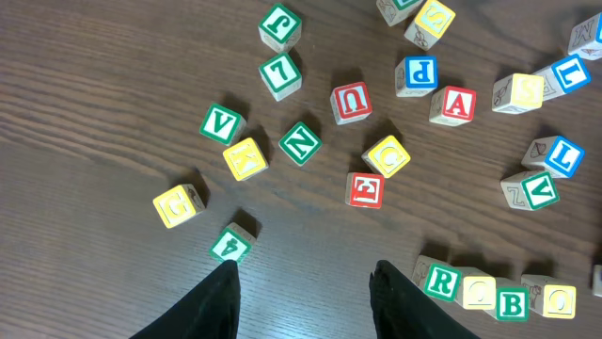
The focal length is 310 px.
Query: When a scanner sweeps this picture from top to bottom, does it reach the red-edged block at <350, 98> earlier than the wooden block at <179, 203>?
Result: yes
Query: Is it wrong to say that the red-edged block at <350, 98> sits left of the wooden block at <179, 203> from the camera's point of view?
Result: yes
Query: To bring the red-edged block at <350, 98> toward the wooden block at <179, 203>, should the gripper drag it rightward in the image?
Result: no
